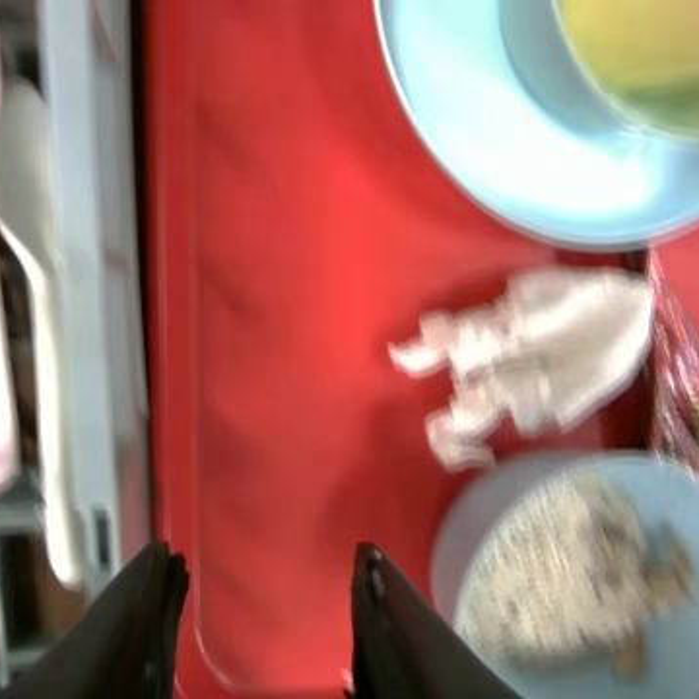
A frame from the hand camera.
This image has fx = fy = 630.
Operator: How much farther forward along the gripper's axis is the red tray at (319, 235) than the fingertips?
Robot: 6.3 inches
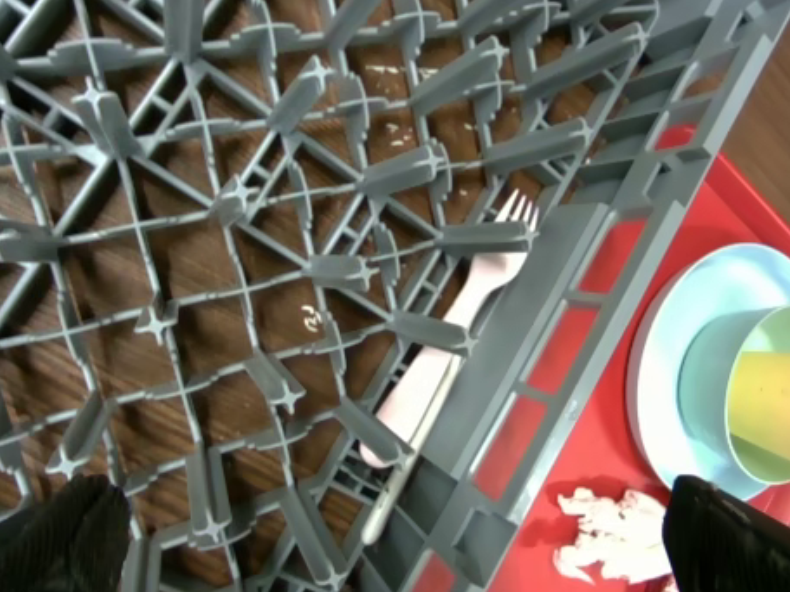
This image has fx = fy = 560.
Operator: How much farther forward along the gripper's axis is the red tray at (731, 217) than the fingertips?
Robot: 12.4 inches
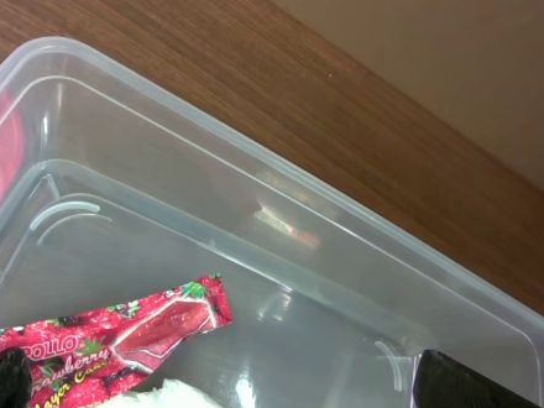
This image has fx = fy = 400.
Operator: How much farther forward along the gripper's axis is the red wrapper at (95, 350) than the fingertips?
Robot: 2.9 inches
